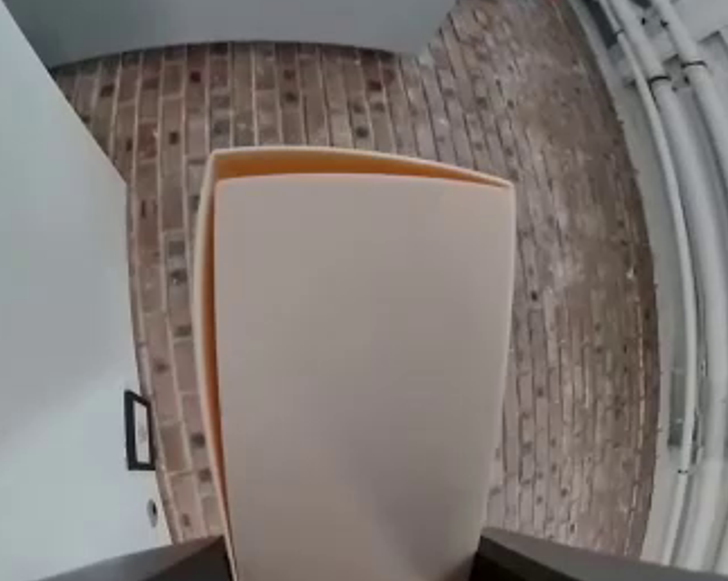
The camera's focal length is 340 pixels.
1. What's the z-distance of point x=179, y=280 from the camera (centimetres)? No need to be exact. Write numbers in words.
seventy centimetres
2. Tell me the distance from the viewpoint to point x=145, y=474. Give it in centimetres. No need to be exact. Write numbers in words.
fifty-five centimetres
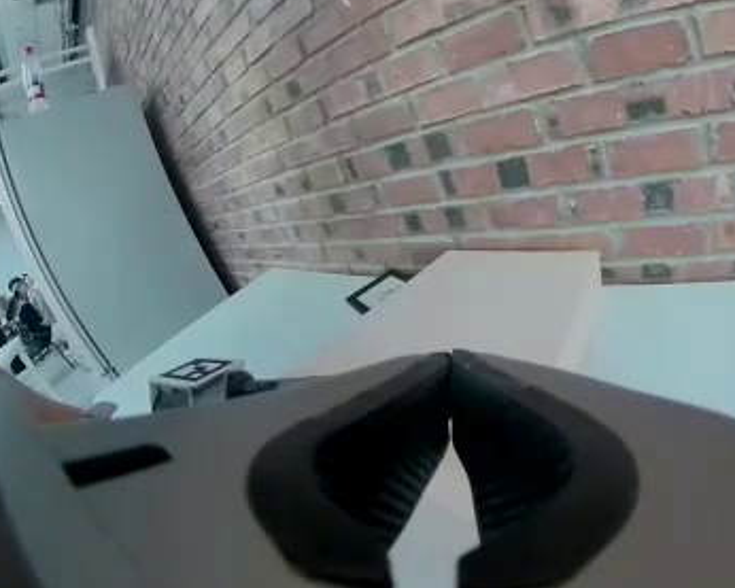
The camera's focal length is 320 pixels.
3. What's the z-distance of point x=179, y=128 from the camera (centimetres)? No need to be exact. Write numbers in words.
ninety-seven centimetres
4. Tell me the distance from the viewpoint to point x=300, y=102. Give it in centimetres. No need to be exact. Write numbers in words.
fifty-four centimetres
